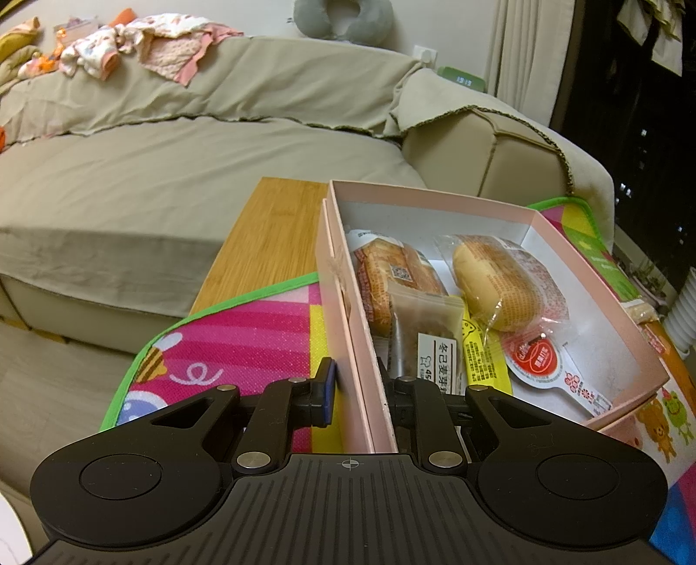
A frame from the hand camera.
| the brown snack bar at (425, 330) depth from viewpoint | 16.4 cm |
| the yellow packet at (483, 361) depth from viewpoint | 17.8 cm |
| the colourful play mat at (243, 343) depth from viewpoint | 18.2 cm |
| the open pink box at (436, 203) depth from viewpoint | 24.2 cm |
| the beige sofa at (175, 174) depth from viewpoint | 51.0 cm |
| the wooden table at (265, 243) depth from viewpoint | 28.2 cm |
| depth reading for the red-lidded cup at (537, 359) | 19.0 cm |
